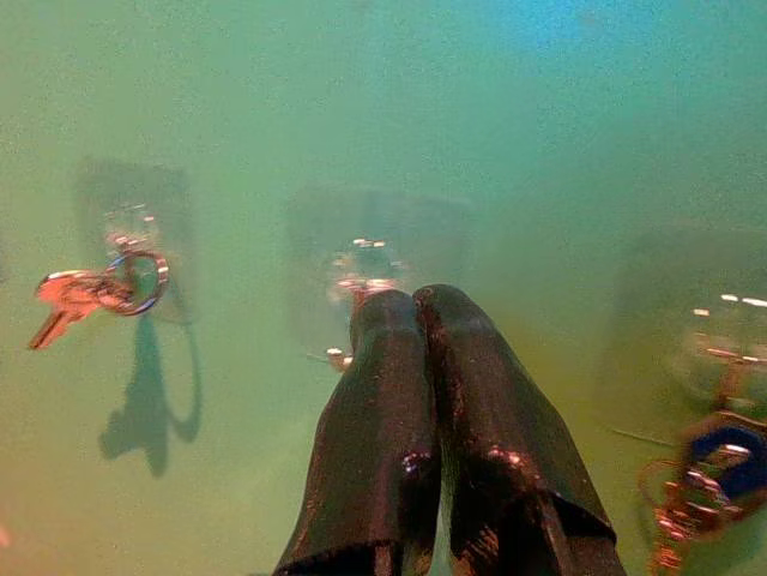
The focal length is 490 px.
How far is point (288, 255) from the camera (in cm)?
15.3
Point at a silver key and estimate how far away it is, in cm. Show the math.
Pixel: (67, 291)
Opposite edges: (41, 282), (71, 322)
Apparent span = sqrt((71 - 41)**2 + (322 - 282)**2) = 50 px
True span ~ 1.8 cm
Depth = focal length * true span / apparent span = 490 * 1.8 / 50 = 17.6 cm
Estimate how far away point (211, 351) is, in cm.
17.6
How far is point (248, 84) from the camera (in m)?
0.139
